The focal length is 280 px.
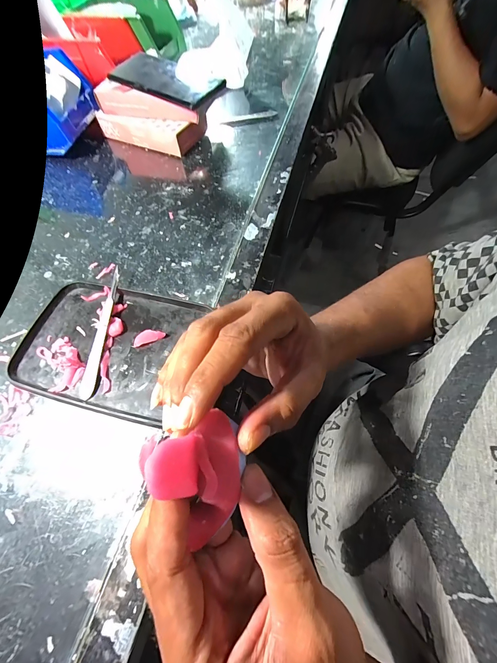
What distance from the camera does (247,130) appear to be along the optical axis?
43.3cm

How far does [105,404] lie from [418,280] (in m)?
0.336

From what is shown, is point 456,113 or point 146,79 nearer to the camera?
point 146,79

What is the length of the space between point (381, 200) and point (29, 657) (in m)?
1.073

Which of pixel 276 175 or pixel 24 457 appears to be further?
pixel 276 175

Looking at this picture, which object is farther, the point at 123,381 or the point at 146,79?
the point at 146,79

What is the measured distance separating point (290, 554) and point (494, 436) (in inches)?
5.15

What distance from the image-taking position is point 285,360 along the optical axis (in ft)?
0.557

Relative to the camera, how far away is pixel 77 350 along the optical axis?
266 mm

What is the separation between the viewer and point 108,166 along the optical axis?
1.328ft

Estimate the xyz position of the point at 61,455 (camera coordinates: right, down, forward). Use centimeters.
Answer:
(-15.3, 10.1, 22.7)

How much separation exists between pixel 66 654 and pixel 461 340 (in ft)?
1.099

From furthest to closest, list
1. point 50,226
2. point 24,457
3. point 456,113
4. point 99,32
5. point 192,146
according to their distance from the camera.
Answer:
point 456,113 > point 99,32 > point 192,146 > point 50,226 > point 24,457

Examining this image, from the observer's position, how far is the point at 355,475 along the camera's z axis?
25.4cm

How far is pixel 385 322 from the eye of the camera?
279mm

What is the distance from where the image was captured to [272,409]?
0.136 meters

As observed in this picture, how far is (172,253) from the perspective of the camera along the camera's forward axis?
0.321m

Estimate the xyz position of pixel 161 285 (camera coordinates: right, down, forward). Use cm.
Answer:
(-9.4, -5.0, 30.1)

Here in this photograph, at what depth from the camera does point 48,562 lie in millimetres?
194

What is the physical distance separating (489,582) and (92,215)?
473 millimetres

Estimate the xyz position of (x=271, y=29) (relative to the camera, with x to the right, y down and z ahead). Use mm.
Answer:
(52, -677, 624)

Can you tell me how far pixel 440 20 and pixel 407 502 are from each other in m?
0.895

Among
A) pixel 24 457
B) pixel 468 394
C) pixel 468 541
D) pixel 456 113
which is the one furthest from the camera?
pixel 456 113
